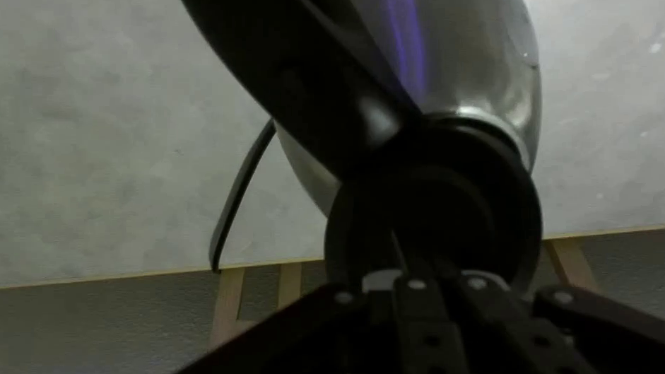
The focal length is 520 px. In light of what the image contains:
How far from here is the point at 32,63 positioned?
0.421 metres

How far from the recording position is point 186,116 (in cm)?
45.4

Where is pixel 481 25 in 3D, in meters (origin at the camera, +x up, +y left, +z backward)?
(0.074, -0.068, -0.240)

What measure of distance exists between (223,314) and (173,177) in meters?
0.172

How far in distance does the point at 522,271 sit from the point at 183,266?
46.3cm

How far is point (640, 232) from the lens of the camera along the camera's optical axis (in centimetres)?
57.0

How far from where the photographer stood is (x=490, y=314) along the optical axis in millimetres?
112

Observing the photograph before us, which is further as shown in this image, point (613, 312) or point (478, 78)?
point (478, 78)

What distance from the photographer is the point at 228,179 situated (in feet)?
1.637

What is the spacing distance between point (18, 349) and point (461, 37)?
613 mm

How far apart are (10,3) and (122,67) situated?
0.286 ft

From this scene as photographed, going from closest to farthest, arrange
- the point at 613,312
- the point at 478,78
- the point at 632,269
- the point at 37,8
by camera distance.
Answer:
1. the point at 613,312
2. the point at 478,78
3. the point at 37,8
4. the point at 632,269

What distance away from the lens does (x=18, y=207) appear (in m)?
0.515

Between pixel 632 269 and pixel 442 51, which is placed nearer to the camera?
pixel 442 51

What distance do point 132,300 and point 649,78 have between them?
57.0 centimetres

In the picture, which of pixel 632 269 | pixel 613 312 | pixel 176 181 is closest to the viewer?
pixel 613 312

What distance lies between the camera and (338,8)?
0.766 feet

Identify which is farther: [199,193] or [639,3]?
[199,193]

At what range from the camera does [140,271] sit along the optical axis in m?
0.577

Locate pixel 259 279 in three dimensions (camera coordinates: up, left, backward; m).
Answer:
(-0.106, 0.085, -0.590)

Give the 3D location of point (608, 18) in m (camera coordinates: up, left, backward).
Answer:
(0.130, -0.214, -0.409)

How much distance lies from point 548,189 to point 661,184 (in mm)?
110

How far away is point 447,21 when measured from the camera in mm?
239
